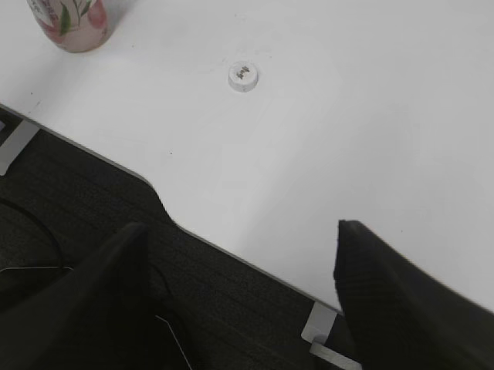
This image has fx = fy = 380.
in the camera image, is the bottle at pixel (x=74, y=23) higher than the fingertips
yes

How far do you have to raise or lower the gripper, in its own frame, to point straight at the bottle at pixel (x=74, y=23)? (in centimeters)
5.1 up

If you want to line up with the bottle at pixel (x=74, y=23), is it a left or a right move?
left

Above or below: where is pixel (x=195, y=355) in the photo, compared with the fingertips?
below

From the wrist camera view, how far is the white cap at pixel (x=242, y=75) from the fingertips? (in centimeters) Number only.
28.6

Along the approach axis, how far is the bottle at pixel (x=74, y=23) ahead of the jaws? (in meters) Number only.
0.289

